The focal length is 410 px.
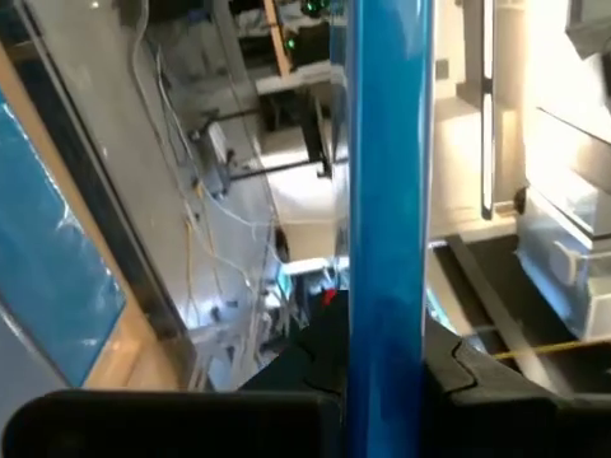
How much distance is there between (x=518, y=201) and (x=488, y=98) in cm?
108.3

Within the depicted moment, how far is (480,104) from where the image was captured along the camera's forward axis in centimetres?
359.5

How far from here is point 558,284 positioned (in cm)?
347.6

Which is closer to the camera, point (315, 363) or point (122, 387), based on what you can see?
point (315, 363)

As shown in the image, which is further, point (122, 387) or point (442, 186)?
point (442, 186)

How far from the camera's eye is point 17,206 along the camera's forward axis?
0.792 feet

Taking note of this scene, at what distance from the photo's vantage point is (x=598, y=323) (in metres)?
3.127

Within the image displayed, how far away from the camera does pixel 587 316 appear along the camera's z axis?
311.5cm

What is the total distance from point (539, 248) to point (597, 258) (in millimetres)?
693

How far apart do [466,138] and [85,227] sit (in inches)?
154.21

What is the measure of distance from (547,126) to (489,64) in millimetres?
689

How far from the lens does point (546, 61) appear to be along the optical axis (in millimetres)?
3080

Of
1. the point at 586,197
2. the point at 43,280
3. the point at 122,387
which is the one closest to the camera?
the point at 43,280

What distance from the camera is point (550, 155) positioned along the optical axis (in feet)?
10.802

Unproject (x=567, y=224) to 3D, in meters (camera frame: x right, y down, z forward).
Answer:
(2.066, -0.036, 3.193)

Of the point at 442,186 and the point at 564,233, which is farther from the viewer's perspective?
the point at 442,186

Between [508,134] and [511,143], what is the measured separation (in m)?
0.091

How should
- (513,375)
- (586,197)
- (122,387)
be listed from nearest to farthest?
(513,375) → (122,387) → (586,197)

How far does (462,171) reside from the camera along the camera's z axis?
394.4 cm

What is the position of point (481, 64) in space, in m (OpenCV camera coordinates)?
(1.477, -1.381, 3.417)

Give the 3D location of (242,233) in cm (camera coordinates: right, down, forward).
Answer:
(-58.0, 4.1, 382.1)

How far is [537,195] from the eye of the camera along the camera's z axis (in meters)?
3.583

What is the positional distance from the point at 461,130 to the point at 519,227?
1.124m
